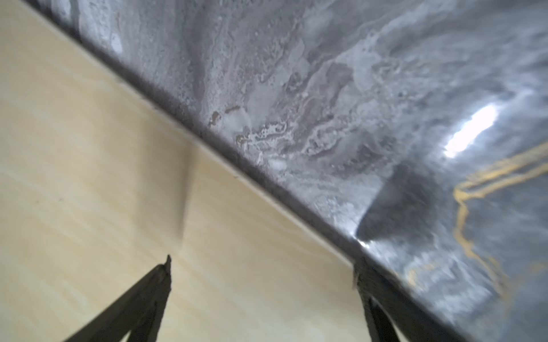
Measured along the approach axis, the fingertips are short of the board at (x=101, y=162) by 2 inches.
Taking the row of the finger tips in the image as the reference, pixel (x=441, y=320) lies below it.
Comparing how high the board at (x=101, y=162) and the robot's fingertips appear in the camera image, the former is higher.
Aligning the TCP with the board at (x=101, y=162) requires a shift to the left.
